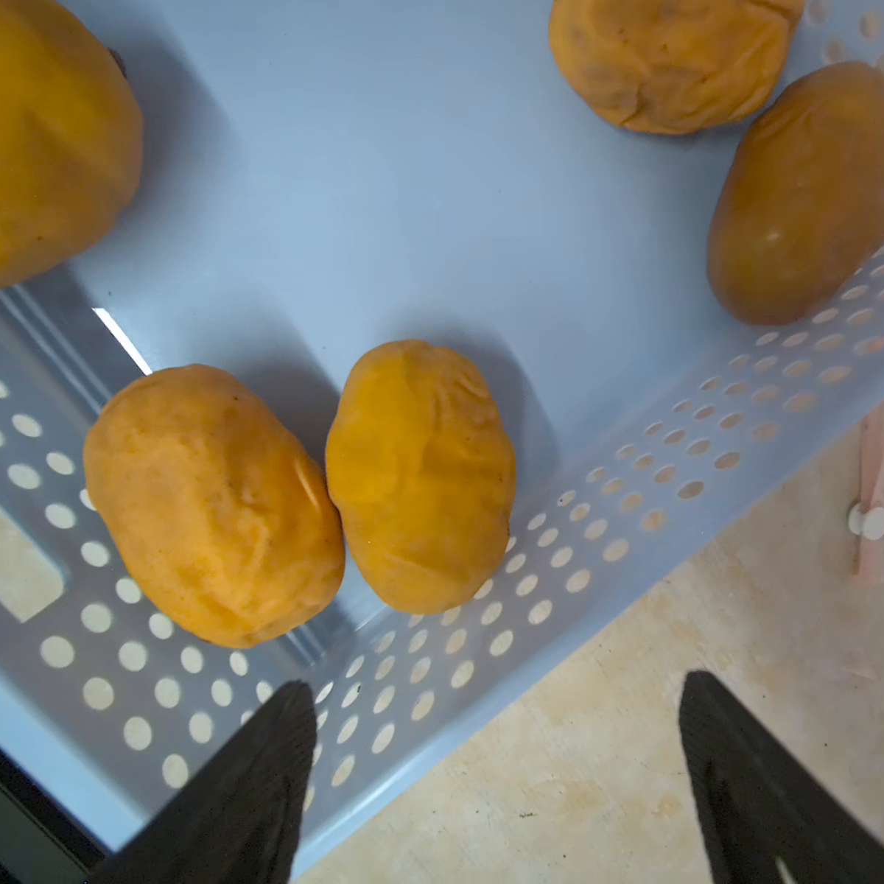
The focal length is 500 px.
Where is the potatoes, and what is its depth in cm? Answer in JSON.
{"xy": [421, 473], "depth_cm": 15.3}
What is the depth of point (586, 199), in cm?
20.2
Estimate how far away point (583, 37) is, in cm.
15.7
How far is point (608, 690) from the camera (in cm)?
24.0
